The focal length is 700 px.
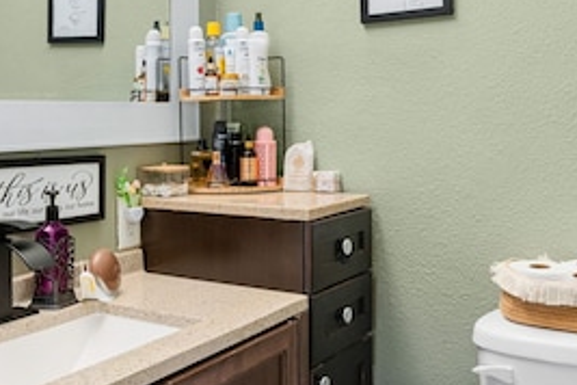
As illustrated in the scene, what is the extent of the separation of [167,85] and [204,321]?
775 millimetres

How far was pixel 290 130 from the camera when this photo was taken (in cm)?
202

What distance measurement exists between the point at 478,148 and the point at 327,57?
0.49 metres

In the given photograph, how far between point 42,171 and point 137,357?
0.59 metres

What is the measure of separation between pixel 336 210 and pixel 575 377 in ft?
2.06

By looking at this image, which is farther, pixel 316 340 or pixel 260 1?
pixel 260 1

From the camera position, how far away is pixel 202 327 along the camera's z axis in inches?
54.4

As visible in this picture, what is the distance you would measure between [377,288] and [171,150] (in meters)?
0.69

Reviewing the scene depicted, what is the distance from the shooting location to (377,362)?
194 cm

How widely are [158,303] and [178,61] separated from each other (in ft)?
2.44

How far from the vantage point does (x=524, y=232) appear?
1.71 meters

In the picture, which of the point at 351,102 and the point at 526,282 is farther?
the point at 351,102

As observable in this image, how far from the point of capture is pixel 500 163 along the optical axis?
172 cm

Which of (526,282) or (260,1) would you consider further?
(260,1)

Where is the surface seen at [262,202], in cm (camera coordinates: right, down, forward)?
(-7, 2, 177)

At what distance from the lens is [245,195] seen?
188cm

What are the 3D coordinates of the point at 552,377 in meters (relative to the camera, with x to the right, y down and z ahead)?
(0.52, 0.36, 1.45)

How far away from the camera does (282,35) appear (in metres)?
2.00

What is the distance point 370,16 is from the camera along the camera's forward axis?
1.84 metres

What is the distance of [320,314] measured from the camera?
1.68 meters

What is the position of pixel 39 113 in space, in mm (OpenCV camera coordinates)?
(-567, -181, 1568)
